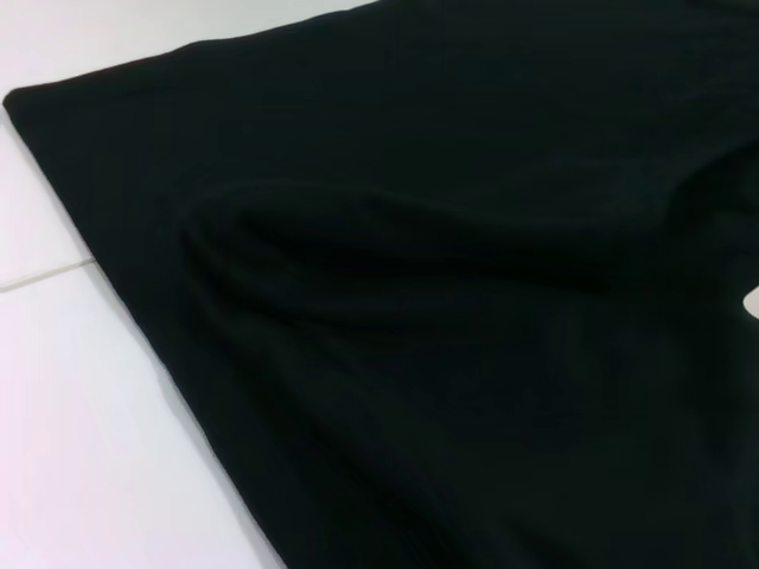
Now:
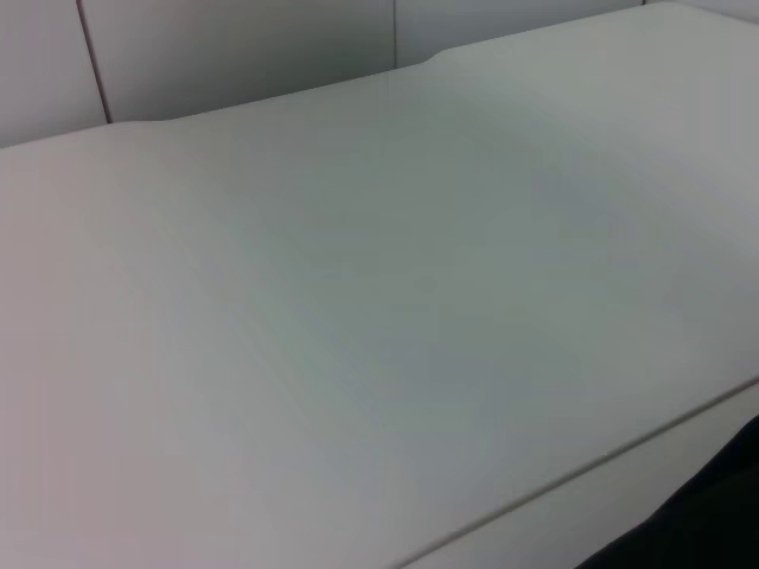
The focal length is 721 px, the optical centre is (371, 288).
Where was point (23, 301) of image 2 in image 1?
out of view
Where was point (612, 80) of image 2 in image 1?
out of view
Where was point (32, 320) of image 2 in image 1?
out of view
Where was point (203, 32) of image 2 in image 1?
out of view
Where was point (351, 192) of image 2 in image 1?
out of view
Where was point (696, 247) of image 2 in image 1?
out of view
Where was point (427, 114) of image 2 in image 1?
out of view
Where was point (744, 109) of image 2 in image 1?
out of view
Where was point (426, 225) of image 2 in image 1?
out of view
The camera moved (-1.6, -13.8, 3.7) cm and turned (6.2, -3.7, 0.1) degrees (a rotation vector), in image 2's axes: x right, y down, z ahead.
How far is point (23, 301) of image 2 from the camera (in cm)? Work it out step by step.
In image 1: out of view, so can't triangulate
Depth by eye ≈ 49.9 cm
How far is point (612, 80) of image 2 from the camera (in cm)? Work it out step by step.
In image 1: out of view, so can't triangulate
Depth by eye ≈ 78.0 cm
